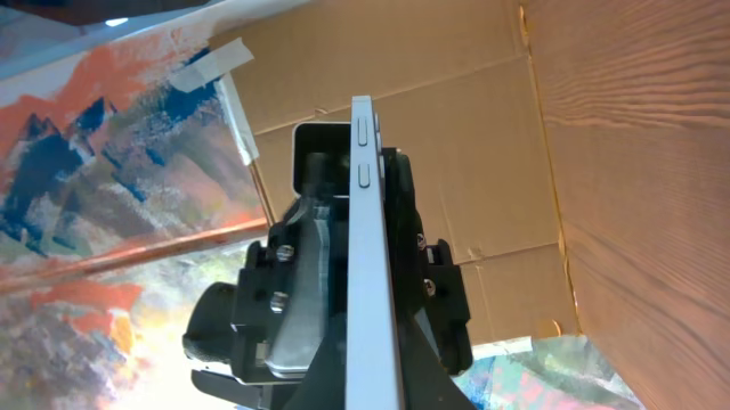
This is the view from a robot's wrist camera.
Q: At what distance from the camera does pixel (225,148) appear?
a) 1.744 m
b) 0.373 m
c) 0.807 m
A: c)
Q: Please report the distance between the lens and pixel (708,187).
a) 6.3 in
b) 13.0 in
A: b)
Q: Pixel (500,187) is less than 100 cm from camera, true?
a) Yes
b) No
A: a)
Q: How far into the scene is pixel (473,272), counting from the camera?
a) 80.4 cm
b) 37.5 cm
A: a)
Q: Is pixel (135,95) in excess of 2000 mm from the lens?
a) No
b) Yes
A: a)
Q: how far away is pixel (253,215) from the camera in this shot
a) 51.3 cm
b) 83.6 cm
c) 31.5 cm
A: b)
